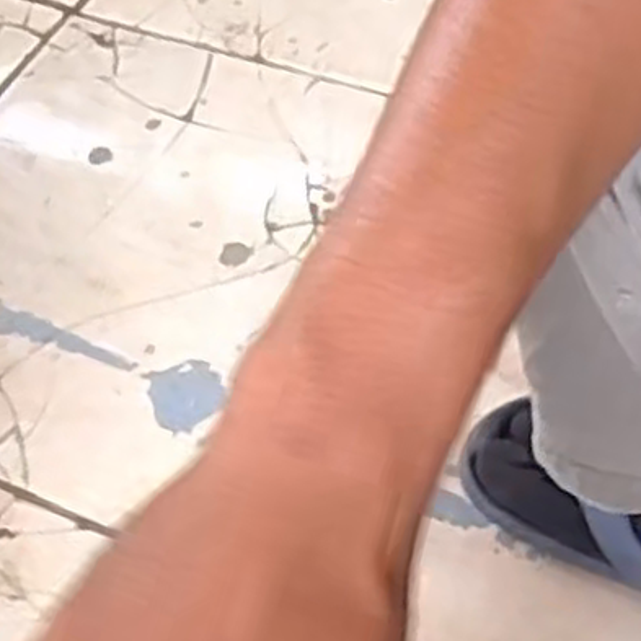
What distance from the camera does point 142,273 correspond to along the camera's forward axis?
835 mm

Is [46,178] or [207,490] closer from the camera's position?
[207,490]

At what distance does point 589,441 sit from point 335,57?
20.22 inches

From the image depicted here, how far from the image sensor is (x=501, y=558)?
2.280 ft

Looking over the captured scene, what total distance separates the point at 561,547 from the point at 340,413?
0.441 m

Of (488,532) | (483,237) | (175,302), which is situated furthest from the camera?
(175,302)

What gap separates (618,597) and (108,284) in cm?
40.7

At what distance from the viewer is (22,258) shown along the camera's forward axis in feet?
2.801

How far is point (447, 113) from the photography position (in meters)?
0.257

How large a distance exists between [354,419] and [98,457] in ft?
1.711

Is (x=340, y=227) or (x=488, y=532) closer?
(x=340, y=227)

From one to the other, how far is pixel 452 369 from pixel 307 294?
0.037 metres

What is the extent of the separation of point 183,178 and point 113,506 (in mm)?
275

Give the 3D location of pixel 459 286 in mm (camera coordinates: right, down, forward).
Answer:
(31, -8, 256)

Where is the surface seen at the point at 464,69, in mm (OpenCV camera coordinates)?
(33, -58, 257)

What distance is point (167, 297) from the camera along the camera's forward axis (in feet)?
2.690

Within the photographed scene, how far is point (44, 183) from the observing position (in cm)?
89.0

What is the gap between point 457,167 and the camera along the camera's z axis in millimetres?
256

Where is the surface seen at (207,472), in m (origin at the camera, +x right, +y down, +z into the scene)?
(-0.025, 0.034, 0.264)

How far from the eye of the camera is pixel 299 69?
0.943 m

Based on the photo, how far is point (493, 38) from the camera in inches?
10.06

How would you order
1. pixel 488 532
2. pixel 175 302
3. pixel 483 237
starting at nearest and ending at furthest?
pixel 483 237 → pixel 488 532 → pixel 175 302
